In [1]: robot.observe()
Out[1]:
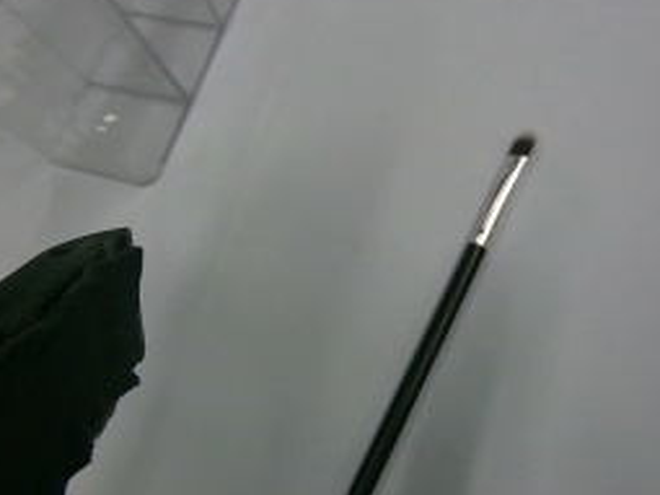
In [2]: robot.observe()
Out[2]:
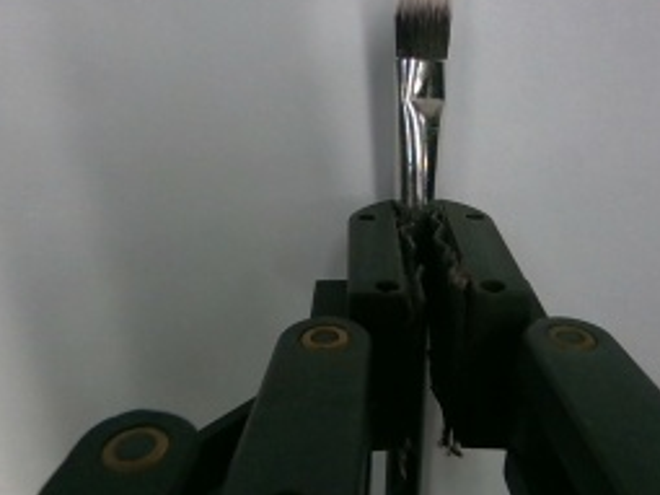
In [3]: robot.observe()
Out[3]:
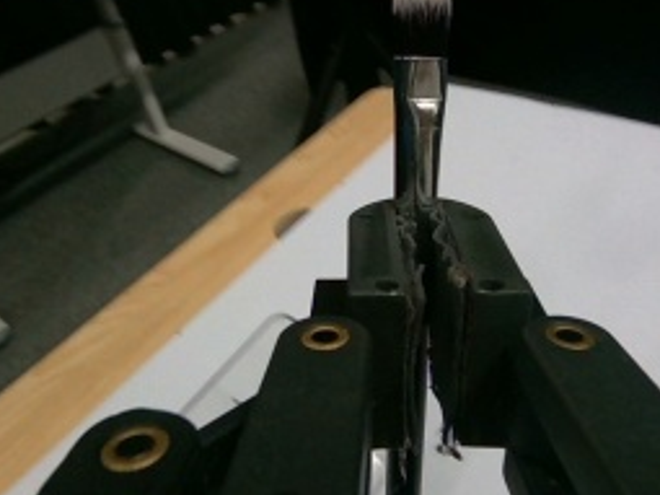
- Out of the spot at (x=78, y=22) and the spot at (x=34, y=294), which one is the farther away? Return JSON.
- {"estimate": "spot at (x=78, y=22)"}
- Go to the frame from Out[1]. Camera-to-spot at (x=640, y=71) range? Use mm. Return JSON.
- {"estimate_mm": 220}
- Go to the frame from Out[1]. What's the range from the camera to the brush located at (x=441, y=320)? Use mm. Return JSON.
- {"estimate_mm": 202}
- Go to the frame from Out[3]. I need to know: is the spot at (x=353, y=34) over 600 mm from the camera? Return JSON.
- {"estimate": true}
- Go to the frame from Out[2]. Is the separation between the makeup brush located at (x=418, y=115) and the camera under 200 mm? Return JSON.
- {"estimate": true}
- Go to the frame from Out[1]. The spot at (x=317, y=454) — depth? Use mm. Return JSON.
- {"estimate_mm": 199}
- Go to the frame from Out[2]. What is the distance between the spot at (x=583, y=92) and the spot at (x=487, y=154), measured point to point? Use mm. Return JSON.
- {"estimate_mm": 20}
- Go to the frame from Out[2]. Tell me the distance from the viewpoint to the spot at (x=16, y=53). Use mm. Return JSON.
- {"estimate_mm": 107}
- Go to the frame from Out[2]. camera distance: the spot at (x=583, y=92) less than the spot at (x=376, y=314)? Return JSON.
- {"estimate": false}
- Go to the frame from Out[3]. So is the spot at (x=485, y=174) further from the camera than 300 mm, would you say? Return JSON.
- {"estimate": true}
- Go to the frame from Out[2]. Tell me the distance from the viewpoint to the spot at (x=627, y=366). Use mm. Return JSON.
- {"estimate_mm": 63}
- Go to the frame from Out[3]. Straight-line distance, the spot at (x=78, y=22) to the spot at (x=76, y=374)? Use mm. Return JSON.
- {"estimate_mm": 1720}
